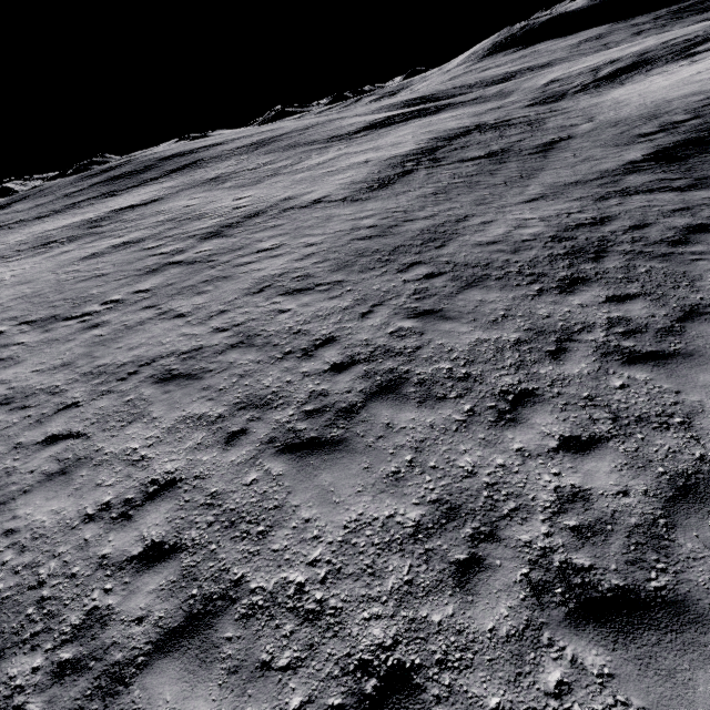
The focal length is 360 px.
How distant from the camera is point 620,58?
33.6 metres

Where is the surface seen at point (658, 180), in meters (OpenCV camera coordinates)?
(10.26, -5.91, 12.01)

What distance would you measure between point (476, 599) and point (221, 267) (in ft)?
42.9

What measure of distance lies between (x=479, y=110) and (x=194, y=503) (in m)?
39.7

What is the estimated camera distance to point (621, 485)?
430cm

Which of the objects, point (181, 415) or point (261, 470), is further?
point (181, 415)

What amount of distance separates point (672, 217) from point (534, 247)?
3870 millimetres

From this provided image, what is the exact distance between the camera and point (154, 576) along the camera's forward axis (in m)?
4.45

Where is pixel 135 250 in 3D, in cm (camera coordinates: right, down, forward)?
(-1170, -560, 1895)

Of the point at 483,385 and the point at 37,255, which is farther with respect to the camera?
the point at 37,255

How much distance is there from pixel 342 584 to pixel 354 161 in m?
27.0

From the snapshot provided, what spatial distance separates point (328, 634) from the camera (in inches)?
144

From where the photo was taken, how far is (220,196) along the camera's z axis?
27.4 m

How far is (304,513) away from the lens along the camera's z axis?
4.77 m

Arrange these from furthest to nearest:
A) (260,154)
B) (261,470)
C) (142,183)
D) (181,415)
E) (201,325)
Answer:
(142,183) > (260,154) > (201,325) > (181,415) > (261,470)

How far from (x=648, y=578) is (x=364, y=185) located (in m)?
19.6

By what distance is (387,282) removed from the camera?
31.8 ft

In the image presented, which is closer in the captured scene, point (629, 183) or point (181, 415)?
point (181, 415)

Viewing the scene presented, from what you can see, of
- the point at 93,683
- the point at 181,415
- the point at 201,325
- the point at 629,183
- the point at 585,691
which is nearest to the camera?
the point at 585,691

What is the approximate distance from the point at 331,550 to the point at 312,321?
556cm

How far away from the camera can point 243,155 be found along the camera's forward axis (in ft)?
151

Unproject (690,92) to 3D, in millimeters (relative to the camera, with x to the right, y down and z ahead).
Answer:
(17400, -13603, 18406)

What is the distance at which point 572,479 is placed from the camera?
446 cm
